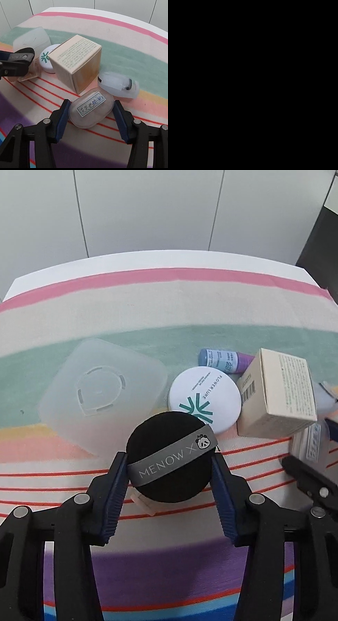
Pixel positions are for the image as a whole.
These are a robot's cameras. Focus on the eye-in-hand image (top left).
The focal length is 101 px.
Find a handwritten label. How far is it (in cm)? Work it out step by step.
Position in the image: (92, 106)
Edge pixels: (78, 113), (102, 95)
Size in pixels = √((102 − 78)² + (113 − 95)²) = 30 px
True size ≈ 3.3 cm
Depth = focal length × true size ÷ size in pixels = 101 × 3.3 ÷ 30 = 11.1 cm
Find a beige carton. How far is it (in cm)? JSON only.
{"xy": [77, 61], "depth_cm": 10.1}
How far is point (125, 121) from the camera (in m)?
0.075
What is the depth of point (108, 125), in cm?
11.2
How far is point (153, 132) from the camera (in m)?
0.061
